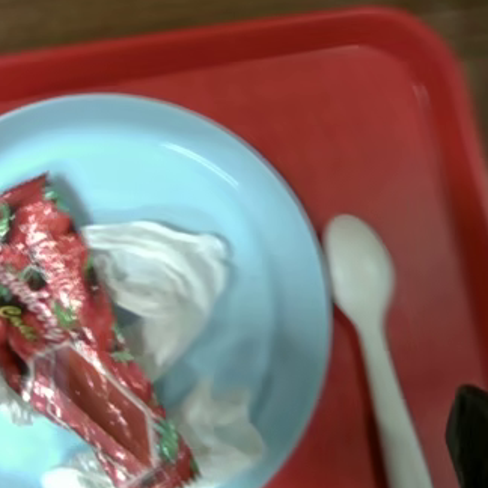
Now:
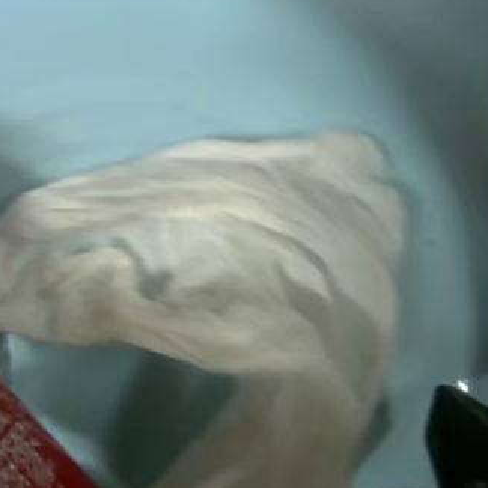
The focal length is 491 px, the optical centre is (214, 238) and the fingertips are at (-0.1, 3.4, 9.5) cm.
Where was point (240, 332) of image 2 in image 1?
[152, 302]
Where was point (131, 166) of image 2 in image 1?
[122, 226]
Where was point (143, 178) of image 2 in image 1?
[126, 233]
